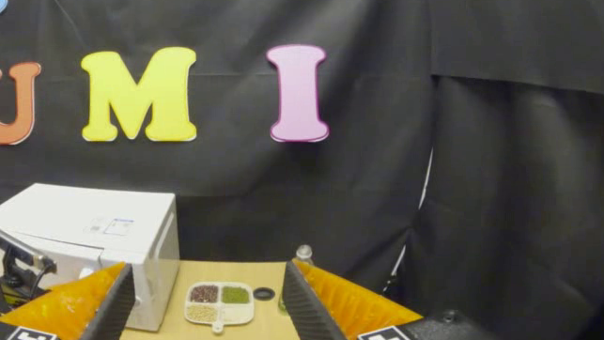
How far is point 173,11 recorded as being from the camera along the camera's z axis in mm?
689

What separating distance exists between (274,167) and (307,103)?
0.747ft

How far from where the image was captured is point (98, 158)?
758 millimetres

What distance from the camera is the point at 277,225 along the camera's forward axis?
36.81 inches

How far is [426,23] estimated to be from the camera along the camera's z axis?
853mm

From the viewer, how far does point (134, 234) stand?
48.4 cm

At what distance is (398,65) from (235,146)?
1.935 ft

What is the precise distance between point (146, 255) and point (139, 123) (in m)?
0.502

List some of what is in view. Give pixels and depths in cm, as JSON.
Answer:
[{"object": "microwave oven", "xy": [83, 238], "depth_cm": 42.4}, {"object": "divided dish", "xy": [219, 303], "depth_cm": 63.1}]

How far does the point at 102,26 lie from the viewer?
640 mm

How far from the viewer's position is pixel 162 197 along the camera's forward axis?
26.43 inches

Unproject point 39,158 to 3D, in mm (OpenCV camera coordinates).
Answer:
(-801, -29, 675)

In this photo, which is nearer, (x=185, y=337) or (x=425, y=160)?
(x=185, y=337)

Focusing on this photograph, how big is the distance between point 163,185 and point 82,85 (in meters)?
0.433

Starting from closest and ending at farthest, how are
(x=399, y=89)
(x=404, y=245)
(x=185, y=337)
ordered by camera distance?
(x=185, y=337)
(x=399, y=89)
(x=404, y=245)

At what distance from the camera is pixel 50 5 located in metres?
0.545

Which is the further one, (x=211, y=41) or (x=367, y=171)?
(x=367, y=171)

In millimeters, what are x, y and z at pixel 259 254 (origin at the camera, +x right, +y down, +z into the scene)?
(-124, 313, 954)
